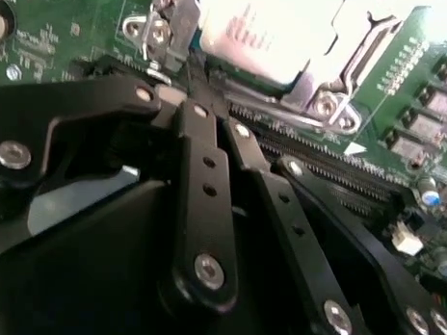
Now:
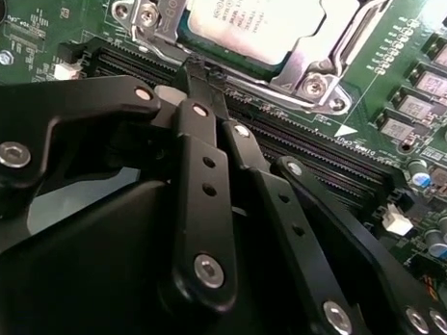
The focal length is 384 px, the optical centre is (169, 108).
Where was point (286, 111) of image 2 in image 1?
[296, 129]
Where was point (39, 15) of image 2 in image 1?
[49, 31]
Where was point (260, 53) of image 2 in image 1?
[271, 72]
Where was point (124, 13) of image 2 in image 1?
[135, 31]
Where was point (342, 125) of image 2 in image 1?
[351, 143]
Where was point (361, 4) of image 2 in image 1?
[373, 26]
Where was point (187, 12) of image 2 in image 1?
[199, 30]
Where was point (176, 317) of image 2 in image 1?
on the gripper
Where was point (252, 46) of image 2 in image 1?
[264, 65]
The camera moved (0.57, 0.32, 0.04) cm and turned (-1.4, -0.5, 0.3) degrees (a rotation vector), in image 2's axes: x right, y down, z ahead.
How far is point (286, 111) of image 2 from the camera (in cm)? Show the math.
Same point in image 1: (296, 129)
Lens distortion: small
With the camera's turn undone = (296, 129) rotated by (1.4, 0.5, -0.3) degrees = (300, 119)
Shift in x = 300 - 286 = 14 px
Pixels from centre = 300 - 169 = 131 px
Depth = (focal length * move right - pixels from centre * move ahead) / shift = (384 * 0.57 - 131 * 0.04) / 14 = (218.88 - 5.24) / 14 = 213.64 / 14 = 15.3 cm
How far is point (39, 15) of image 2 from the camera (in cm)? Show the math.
Same point in image 1: (49, 31)
Lens distortion: small
With the camera's turn undone = (49, 31) rotated by (1.4, 0.5, -0.3) degrees = (52, 22)
Shift in x = 52 - 39 = 13 px
Pixels from centre = 52 - 169 = -117 px
Depth = (focal length * move right - pixels from centre * move ahead) / shift = (384 * 0.57 - (-117) * 0.04) / 13 = (218.88 - (-4.68)) / 13 = 223.56 / 13 = 17.2 cm
